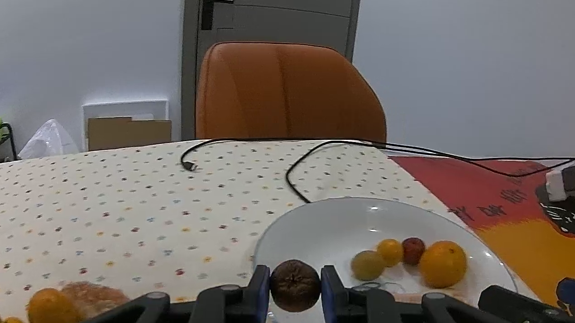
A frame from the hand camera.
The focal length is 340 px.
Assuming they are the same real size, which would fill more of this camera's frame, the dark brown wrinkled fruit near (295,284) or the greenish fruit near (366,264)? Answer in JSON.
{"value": "the dark brown wrinkled fruit"}

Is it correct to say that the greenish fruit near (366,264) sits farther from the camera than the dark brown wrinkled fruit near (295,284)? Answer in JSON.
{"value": "yes"}

